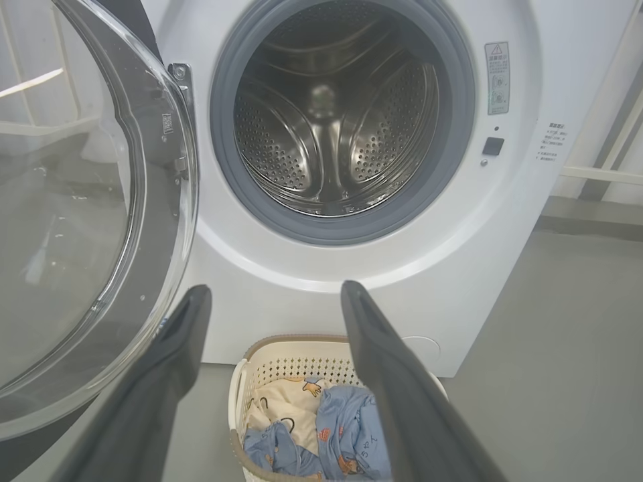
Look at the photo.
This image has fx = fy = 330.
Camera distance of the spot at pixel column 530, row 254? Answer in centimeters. 112.2 cm
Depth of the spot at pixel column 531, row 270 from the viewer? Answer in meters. 1.051 m
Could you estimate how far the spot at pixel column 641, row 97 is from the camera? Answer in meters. 1.138 m
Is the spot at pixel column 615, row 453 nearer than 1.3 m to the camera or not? yes
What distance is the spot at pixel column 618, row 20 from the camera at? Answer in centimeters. 34.9 cm
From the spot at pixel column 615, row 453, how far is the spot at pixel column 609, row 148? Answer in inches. 44.4 in
